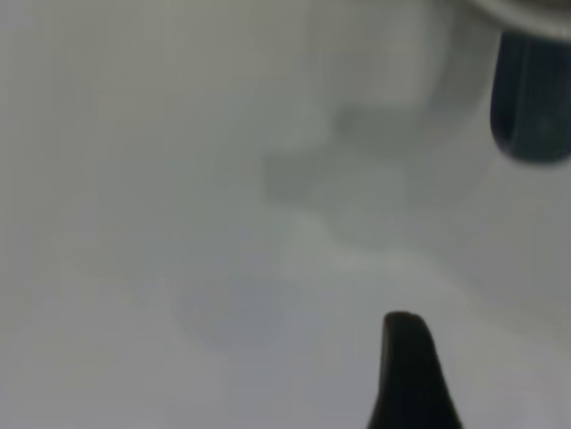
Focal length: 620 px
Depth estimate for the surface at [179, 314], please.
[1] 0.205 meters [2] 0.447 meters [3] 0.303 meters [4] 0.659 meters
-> 3
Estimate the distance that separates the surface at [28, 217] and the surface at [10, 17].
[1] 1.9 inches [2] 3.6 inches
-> 2
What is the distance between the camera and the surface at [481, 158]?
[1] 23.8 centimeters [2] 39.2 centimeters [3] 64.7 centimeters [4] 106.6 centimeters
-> 1
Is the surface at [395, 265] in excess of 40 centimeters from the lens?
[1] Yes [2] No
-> 2
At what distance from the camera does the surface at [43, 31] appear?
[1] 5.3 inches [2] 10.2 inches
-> 2
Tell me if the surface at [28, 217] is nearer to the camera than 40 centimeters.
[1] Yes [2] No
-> 1
